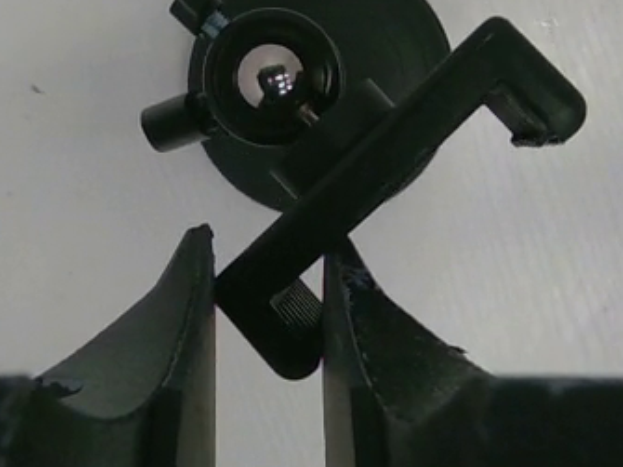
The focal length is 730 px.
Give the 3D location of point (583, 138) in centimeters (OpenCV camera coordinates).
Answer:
(11.4, -4.0, 30.9)

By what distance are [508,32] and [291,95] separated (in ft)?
0.14

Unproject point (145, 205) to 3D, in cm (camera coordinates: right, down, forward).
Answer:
(-7.5, -1.3, 32.8)

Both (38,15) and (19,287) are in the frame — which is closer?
(38,15)

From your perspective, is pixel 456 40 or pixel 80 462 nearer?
pixel 80 462

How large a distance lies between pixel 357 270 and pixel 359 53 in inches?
7.19

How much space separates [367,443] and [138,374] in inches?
1.59

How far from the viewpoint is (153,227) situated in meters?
0.33

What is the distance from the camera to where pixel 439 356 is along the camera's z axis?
0.287 ft

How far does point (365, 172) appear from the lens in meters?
0.13

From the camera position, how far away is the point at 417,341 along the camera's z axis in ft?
0.30

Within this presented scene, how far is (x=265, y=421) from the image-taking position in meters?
0.35

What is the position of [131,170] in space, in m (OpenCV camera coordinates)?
(-0.081, -0.029, 0.325)

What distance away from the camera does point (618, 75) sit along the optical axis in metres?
0.30

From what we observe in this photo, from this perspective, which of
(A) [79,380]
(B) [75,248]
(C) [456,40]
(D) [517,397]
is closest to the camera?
(D) [517,397]

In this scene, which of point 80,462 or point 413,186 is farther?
point 413,186

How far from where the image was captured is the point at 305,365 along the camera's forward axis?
0.13 metres

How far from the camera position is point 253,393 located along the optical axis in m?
0.34

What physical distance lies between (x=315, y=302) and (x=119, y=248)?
219 mm

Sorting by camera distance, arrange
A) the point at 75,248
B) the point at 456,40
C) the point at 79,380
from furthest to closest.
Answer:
the point at 75,248 > the point at 456,40 > the point at 79,380

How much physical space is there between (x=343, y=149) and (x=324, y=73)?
0.78 inches

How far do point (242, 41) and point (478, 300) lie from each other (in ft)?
0.71

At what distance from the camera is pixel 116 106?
0.32 metres
